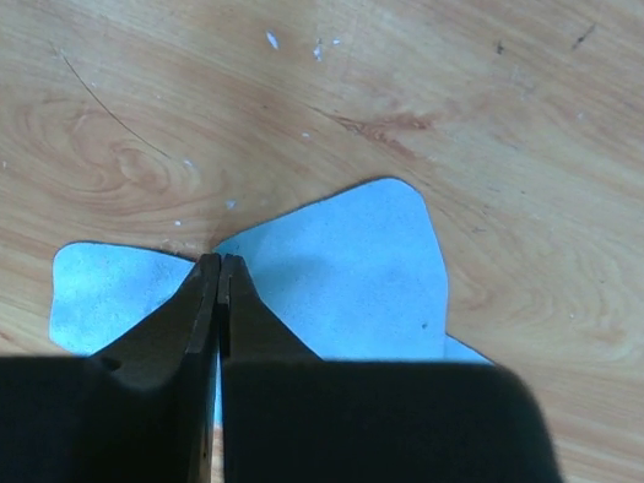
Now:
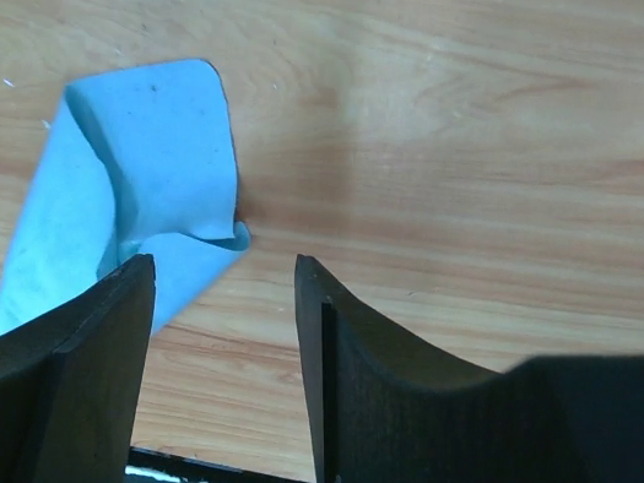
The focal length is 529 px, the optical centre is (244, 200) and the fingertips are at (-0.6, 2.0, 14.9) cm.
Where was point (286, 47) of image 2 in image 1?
[610, 288]
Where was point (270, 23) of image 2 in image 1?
[611, 265]
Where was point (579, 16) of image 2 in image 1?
out of view
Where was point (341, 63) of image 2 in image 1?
out of view
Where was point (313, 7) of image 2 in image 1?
out of view
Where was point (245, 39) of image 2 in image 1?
[575, 271]
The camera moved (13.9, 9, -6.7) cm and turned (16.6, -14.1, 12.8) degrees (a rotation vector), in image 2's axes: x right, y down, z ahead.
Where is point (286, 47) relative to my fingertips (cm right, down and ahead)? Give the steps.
Match in image 1: (610, 288)
Lens distortion: small
With the camera's turn undone = (610, 288) rotated by (-16.6, 14.1, -12.8) degrees = (931, 369)
Shift in x = 931 − 286 = 645 px
Pixels from centre = 931 − 244 = 687 px
Depth = (focal length × move right − pixels from centre × move ahead) ÷ shift = (529 × 13.9 − 687 × (-6.7)) ÷ 645 = (7353.1 − (-4602.9)) ÷ 645 = 11956 ÷ 645 = 18.5 cm
Right of the camera = (x − centre x) × depth ÷ focal length = (286 − 244) × 18.5 ÷ 529 = 1.5 cm
Down from the camera = (y − centre y) × depth ÷ focal length = (47 − 200) × 18.5 ÷ 529 = -5.4 cm
From the fingertips = (right, down, depth) − fingertips = (1.5, -5.4, 18.5) − (-0.6, 2.0, 14.9) = (2.1, -7.4, 3.6) cm
If I closed now, would that point be between the fingertips? no
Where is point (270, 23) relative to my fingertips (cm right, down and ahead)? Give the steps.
Match in image 1: (611, 265)
Lens distortion: small
With the camera's turn undone = (611, 265) rotated by (-16.6, 14.1, -12.8) degrees = (915, 337)
Shift in x = 915 − 270 = 645 px
Pixels from centre = 915 − 244 = 671 px
Depth = (focal length × move right − pixels from centre × move ahead) ÷ shift = (529 × 13.9 − 671 × (-6.7)) ÷ 645 = (7353.1 − (-4495.7)) ÷ 645 = 11848.8 ÷ 645 = 18.4 cm
Right of the camera = (x − centre x) × depth ÷ focal length = (270 − 244) × 18.4 ÷ 529 = 0.9 cm
Down from the camera = (y − centre y) × depth ÷ focal length = (23 − 200) × 18.4 ÷ 529 = -6.2 cm
From the fingertips = (right, down, depth) − fingertips = (0.9, -6.2, 18.4) − (-0.6, 2.0, 14.9) = (1.5, -8.2, 3.5) cm
If I closed now, would that point be between the fingertips? no
